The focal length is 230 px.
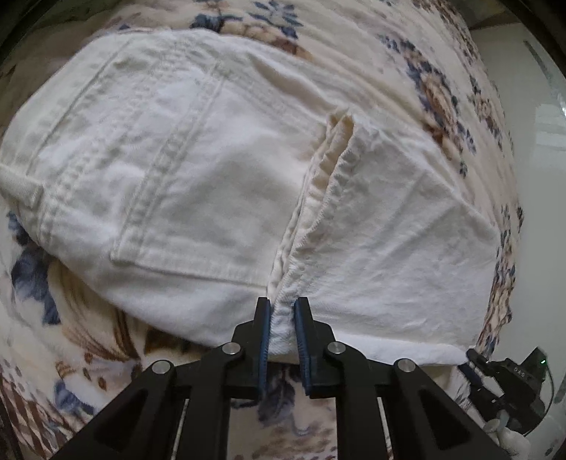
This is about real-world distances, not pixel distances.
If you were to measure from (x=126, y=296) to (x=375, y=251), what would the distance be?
0.156 m

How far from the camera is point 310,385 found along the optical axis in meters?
0.063

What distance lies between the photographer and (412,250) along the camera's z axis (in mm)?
166

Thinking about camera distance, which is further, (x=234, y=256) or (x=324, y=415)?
(x=324, y=415)

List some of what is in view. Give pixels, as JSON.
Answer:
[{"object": "floral blanket", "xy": [353, 35]}]

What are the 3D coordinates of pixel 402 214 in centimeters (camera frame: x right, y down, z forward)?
(9.1, -1.3, 15.9)

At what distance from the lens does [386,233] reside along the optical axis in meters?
0.154

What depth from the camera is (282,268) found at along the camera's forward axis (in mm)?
129

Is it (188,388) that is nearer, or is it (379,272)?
(188,388)

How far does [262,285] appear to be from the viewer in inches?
4.91

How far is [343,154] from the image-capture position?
133 millimetres

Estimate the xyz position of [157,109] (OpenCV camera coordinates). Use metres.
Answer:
(-0.067, -0.067, 0.099)

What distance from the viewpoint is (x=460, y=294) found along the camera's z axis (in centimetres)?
18.8

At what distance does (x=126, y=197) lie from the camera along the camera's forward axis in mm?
89

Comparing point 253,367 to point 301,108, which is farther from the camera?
point 301,108

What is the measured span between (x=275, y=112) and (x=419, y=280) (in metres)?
0.177

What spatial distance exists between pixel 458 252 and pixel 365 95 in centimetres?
18.5

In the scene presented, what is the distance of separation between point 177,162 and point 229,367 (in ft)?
0.308
